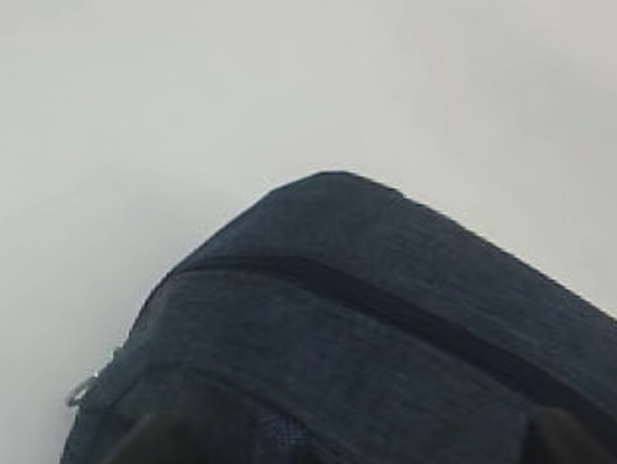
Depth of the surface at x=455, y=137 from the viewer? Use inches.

I'd say 23.9 inches.

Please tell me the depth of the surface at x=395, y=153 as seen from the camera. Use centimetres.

Estimated at 58.6 centimetres.

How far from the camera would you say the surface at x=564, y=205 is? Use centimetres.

Somewhere near 60.6 centimetres.

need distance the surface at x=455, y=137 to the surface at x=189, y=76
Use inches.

Around 6.6 inches.

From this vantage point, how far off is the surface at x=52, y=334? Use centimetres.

Looks like 46.1 centimetres.

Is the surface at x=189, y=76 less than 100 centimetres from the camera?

yes

